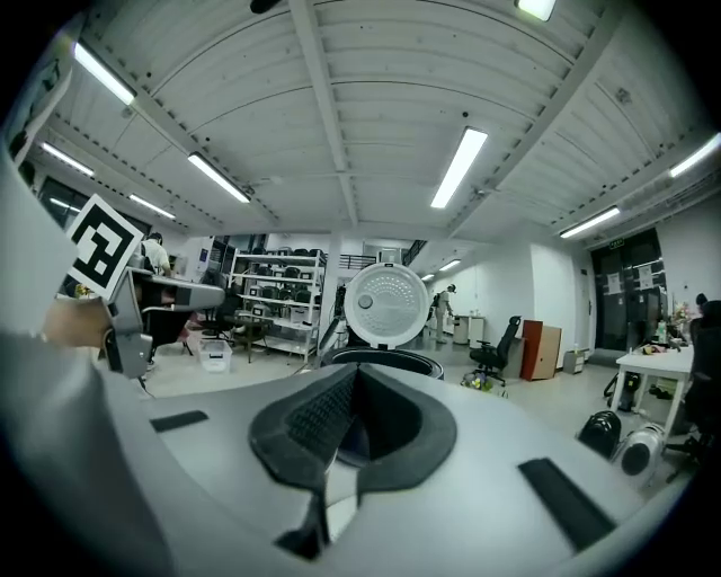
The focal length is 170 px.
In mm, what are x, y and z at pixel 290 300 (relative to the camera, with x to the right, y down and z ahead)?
(-1251, 315, 2932)

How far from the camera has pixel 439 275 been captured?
491.6cm

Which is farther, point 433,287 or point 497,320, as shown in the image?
point 433,287

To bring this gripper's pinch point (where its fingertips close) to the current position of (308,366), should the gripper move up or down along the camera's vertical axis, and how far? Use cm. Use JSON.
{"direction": "down", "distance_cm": 126.2}

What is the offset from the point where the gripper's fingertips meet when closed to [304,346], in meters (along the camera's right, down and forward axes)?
(-0.995, 1.112, 2.819)

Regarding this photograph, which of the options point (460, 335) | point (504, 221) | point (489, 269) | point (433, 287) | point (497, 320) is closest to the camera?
point (504, 221)

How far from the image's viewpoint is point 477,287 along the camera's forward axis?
3762 millimetres

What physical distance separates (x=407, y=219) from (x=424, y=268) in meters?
2.143

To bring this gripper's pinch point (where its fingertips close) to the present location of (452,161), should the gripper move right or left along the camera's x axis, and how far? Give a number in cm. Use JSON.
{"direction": "right", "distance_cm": 86.4}

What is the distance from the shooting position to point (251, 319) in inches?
110.82

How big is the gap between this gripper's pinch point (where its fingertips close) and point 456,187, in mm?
2126

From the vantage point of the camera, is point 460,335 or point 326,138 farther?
point 460,335

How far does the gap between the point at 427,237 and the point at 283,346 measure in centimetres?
350.8

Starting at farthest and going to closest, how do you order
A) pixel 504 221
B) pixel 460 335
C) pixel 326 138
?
pixel 460 335
pixel 504 221
pixel 326 138

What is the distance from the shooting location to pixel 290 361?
2555mm

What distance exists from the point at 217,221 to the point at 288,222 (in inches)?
83.82

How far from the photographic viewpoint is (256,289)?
312.2cm

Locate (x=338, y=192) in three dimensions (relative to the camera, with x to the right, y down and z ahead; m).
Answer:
(-0.339, -1.465, 2.549)

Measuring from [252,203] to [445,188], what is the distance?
3.170 metres

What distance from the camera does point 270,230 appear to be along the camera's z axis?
3.671 metres

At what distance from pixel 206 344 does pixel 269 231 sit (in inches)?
108.83

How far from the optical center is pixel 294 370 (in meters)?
2.265

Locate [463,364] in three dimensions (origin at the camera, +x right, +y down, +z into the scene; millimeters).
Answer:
(2102, 1654, 2937)

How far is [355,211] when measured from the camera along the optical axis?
2974 millimetres

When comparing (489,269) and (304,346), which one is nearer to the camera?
(304,346)

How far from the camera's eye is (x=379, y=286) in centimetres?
54.3

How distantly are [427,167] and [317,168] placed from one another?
4.772 ft
